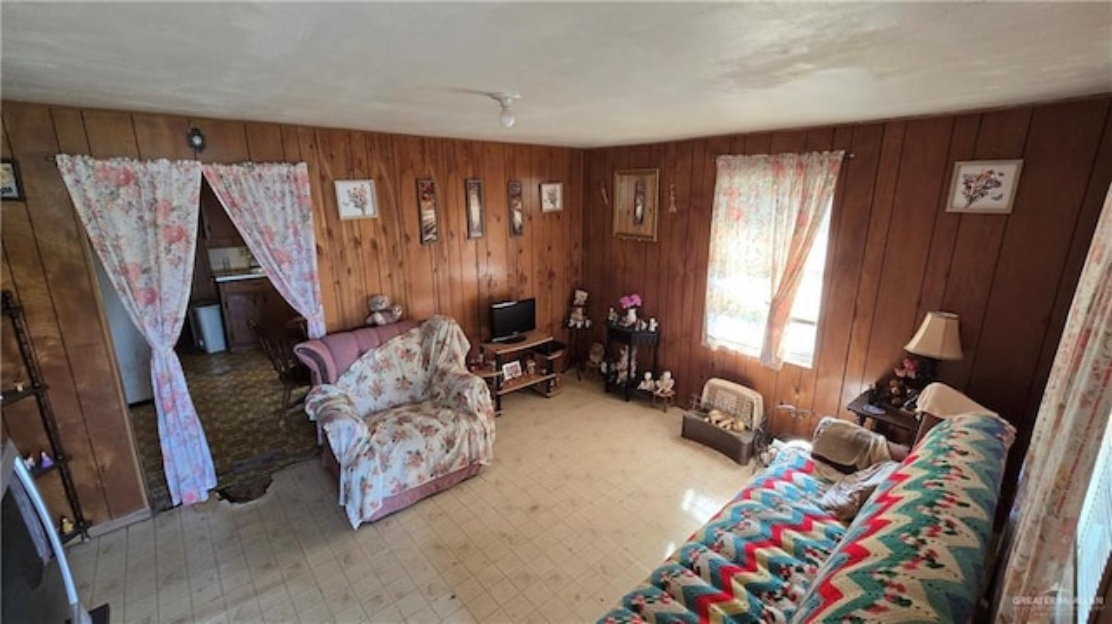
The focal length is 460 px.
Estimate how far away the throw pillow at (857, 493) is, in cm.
205.9
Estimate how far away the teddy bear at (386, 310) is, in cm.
338.1
